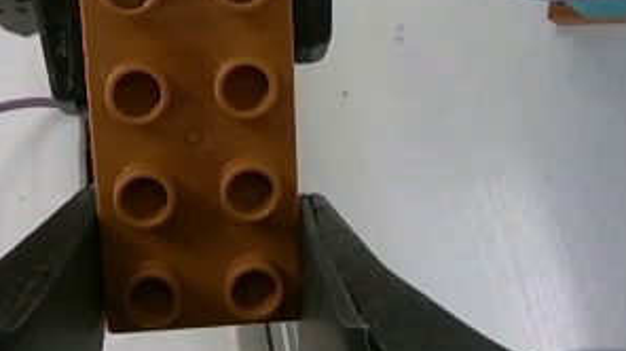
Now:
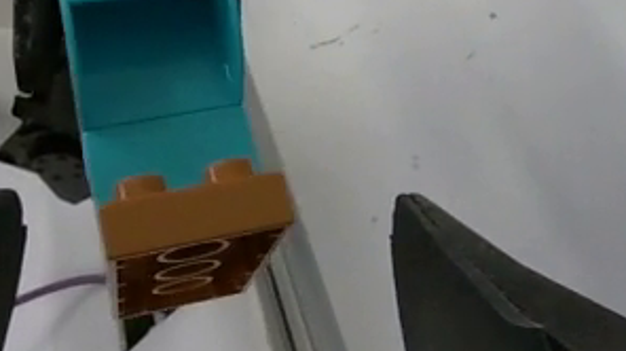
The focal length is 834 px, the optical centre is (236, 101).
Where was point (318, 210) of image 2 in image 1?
hidden
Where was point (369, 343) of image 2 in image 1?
hidden
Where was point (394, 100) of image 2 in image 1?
out of view
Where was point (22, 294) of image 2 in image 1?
out of view
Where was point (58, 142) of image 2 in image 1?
out of view
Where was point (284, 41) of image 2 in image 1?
out of view
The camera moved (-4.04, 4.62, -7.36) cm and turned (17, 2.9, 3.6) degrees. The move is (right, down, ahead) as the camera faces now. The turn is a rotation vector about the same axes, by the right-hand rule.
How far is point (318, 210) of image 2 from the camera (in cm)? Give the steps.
In image 1: hidden, so can't triangulate
Depth ≈ 50.6 cm
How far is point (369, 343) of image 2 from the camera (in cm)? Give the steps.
In image 1: hidden, so can't triangulate
Depth ≈ 44.1 cm
